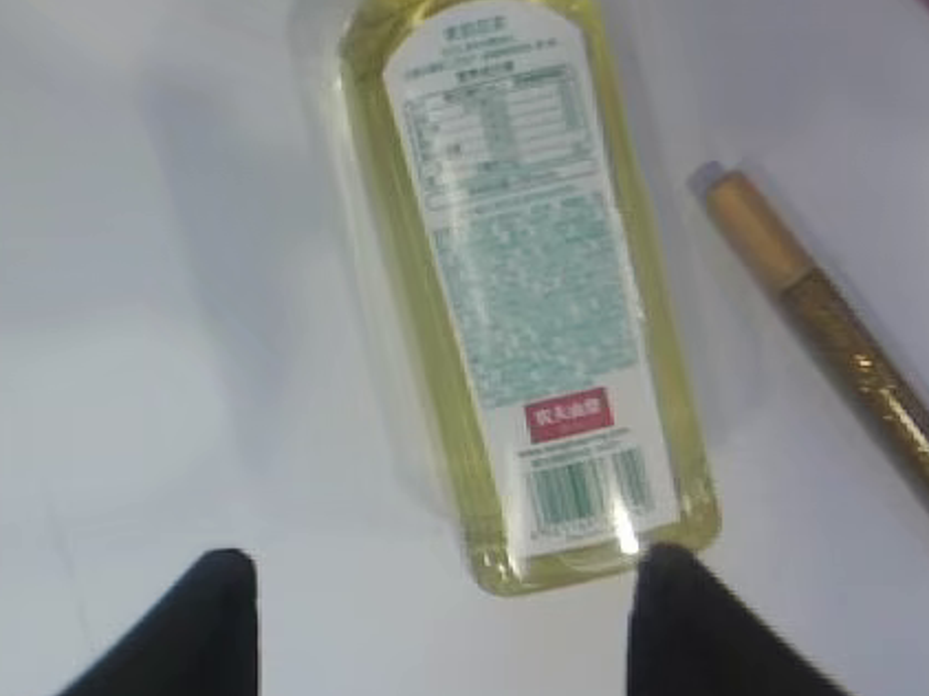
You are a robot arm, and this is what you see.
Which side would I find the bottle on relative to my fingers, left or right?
right
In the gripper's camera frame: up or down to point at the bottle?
up
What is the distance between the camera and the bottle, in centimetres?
23
